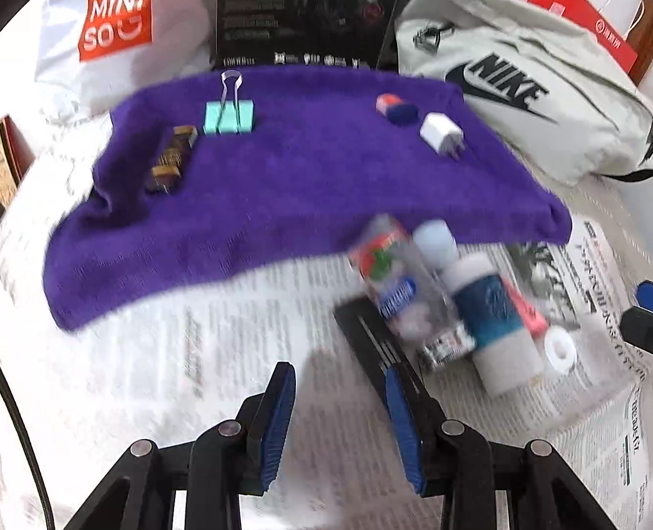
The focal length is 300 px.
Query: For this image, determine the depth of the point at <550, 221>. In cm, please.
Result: 19.5 cm
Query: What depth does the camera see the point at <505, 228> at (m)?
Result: 0.192 m
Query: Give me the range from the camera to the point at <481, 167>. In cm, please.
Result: 25.1 cm
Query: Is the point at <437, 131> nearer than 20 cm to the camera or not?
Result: no
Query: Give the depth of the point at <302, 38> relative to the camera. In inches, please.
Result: 11.8 in
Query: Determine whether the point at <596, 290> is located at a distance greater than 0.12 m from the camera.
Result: yes
